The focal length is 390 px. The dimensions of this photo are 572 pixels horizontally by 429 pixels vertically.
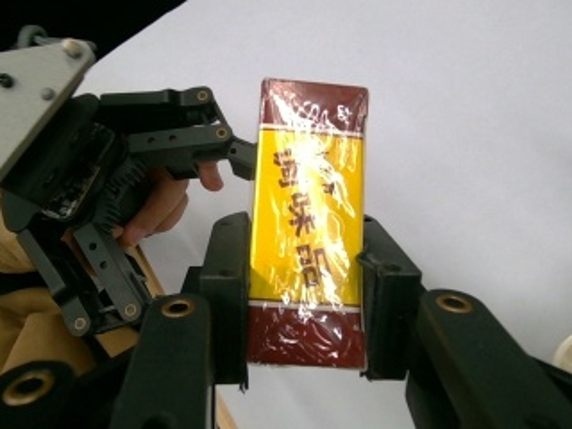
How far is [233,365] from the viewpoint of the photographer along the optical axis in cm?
7.9

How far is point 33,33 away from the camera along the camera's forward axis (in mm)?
146

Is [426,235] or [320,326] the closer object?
[320,326]

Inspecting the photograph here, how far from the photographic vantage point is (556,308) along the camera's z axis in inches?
10.04

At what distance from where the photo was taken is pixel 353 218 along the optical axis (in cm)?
9.3

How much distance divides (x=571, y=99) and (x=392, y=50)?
154mm

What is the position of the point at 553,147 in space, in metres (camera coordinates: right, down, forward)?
(0.200, -0.050, 0.304)

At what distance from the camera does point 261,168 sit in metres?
0.094

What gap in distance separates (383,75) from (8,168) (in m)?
0.332

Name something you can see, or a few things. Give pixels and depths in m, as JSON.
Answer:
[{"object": "red-and-yellow box", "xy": [310, 222], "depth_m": 0.093}]

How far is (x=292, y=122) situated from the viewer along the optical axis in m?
0.098

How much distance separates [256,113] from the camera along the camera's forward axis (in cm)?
38.8

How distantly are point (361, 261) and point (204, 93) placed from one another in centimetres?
13.2

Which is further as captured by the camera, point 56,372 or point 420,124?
point 420,124

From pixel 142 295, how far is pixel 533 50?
37.5 cm

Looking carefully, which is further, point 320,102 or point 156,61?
point 156,61

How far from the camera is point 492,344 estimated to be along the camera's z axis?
0.063 metres

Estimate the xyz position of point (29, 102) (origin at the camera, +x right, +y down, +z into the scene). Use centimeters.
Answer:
(-8.5, -3.7, 12.3)
